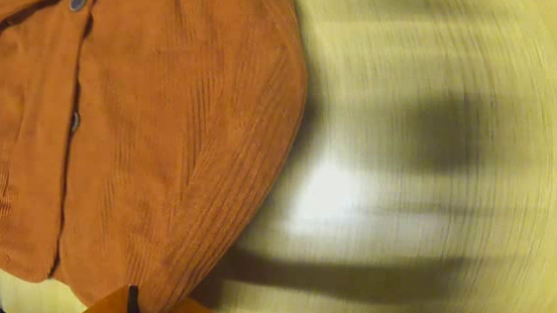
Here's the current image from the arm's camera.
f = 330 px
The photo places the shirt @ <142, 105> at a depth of 20.2 cm.
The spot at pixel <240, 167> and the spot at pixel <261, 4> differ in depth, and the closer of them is the spot at pixel <240, 167>.
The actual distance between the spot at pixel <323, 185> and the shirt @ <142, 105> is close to 13.1 cm.
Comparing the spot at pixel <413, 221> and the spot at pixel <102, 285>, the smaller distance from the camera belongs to the spot at pixel <413, 221>.
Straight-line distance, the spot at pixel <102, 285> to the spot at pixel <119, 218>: 6.3 cm.
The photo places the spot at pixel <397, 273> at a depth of 15.9 cm.
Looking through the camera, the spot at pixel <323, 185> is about 17.5 cm away.
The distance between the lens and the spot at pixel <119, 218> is 20.0 cm.
